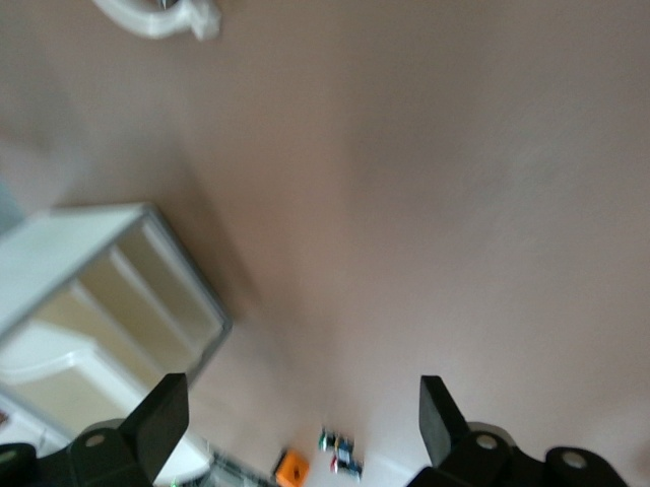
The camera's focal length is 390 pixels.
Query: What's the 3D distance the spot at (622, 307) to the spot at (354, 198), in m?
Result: Approximately 0.270 metres.
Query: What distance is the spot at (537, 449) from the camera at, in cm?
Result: Maybe 57.2 centimetres.
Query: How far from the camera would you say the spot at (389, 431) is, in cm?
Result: Roughly 74.5 centimetres.
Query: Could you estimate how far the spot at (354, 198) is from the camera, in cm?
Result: That's 41.2 centimetres.
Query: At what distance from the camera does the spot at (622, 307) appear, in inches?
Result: Maybe 14.1 inches.
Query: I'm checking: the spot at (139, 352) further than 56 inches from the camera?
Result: No.
